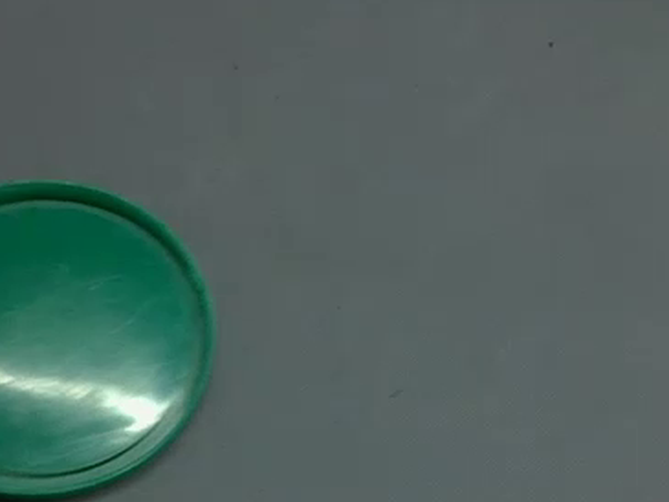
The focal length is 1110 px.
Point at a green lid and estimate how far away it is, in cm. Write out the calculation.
Location: (39, 325)
Edges: (15, 495), (59, 183)
Size in the image = √((59 − 15)² + (495 − 183)²) = 315 px
Physical size ≈ 8.5 cm
Depth = focal length × physical size ÷ size in the image = 1110 × 8.5 ÷ 315 = 30.0 cm
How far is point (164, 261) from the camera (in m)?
0.299
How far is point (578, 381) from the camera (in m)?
0.306
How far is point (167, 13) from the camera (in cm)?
32.9
